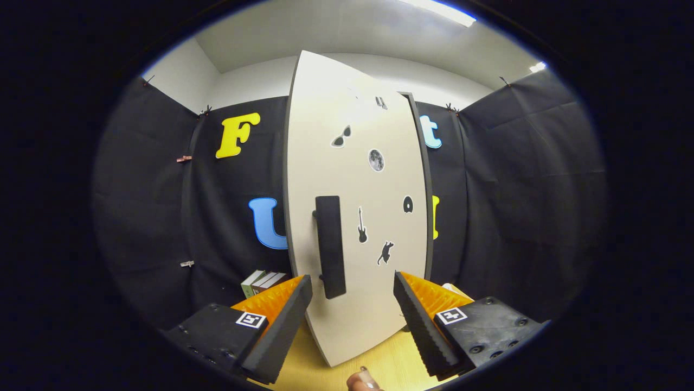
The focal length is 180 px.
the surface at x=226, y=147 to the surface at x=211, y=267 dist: 72.0cm
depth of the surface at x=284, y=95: 82.7cm
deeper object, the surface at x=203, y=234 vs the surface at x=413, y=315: the surface at x=203, y=234
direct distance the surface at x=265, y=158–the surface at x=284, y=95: 50.6cm
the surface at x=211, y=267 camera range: 64.3cm
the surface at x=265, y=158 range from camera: 75.1cm
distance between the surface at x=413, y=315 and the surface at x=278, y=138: 89.9cm
